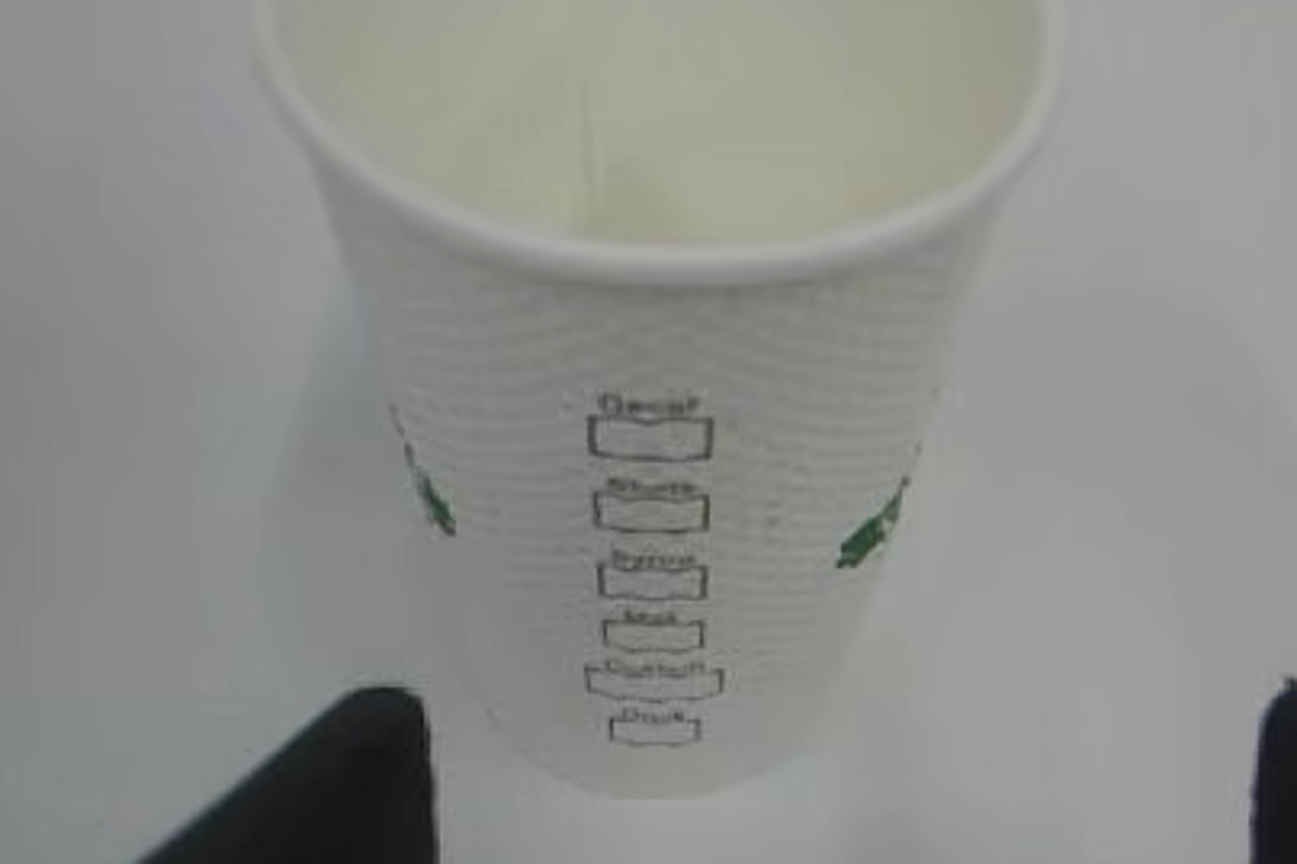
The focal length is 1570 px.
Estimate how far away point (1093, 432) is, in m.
0.287
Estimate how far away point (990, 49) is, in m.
0.176
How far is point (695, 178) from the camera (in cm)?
22.8
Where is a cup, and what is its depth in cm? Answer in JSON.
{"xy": [659, 284], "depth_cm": 13.4}
